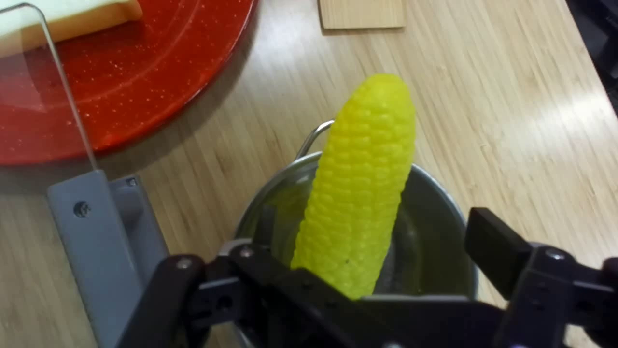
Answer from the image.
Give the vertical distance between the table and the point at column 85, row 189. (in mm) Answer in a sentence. It's 60 mm up.
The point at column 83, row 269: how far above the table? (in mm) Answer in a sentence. It's 63 mm up.
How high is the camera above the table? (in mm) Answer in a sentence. It's 215 mm up.
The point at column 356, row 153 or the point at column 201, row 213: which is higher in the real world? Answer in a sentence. It's the point at column 356, row 153.
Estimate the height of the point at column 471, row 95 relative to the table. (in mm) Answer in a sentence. Its height is 0 mm.
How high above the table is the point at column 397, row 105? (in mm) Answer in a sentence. Its height is 93 mm.
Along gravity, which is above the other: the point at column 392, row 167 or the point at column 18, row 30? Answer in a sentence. It's the point at column 392, row 167.
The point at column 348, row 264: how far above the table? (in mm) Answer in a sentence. Its height is 73 mm.
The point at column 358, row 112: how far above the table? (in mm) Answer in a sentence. Its height is 90 mm.
